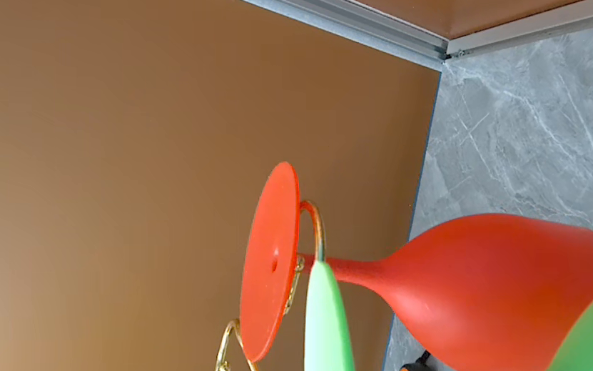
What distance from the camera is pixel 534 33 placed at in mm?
562

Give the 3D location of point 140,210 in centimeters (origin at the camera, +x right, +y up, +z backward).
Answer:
(-20.6, -3.0, -69.0)

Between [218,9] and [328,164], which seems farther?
[328,164]

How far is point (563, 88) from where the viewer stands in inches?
19.12

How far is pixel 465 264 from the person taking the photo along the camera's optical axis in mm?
211

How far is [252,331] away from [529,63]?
1.607 feet

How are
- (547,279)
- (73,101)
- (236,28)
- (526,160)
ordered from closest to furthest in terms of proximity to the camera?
(547,279)
(526,160)
(73,101)
(236,28)

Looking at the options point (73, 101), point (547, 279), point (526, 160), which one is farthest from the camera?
point (73, 101)

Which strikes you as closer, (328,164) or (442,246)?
(442,246)

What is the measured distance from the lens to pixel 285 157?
29.08 inches

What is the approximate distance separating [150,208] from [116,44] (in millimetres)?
208

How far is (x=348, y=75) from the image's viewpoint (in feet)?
2.475

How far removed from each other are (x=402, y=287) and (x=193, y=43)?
0.556m

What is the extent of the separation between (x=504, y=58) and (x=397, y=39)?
0.677 feet

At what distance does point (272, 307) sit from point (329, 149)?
0.578 metres

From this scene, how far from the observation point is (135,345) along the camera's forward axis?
2.318 feet

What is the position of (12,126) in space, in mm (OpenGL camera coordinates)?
(-342, 70, -640)

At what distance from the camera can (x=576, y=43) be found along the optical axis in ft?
1.570

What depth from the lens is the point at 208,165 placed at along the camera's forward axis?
0.709 meters

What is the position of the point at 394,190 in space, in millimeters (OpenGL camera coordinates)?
(169, -7, -793)

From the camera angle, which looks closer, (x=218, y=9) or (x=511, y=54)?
(x=511, y=54)

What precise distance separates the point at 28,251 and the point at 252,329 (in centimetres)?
54.7

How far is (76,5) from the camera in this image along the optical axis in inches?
25.40
